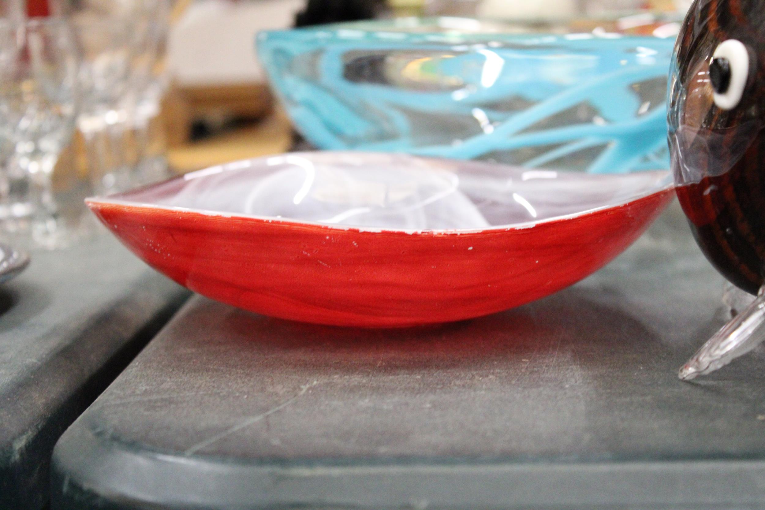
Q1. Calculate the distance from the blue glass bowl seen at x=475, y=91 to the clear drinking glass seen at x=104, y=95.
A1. 28.8 centimeters

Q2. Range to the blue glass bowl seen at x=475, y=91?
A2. 63.3 centimeters

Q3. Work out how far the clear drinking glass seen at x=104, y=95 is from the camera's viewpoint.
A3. 77.5 centimeters

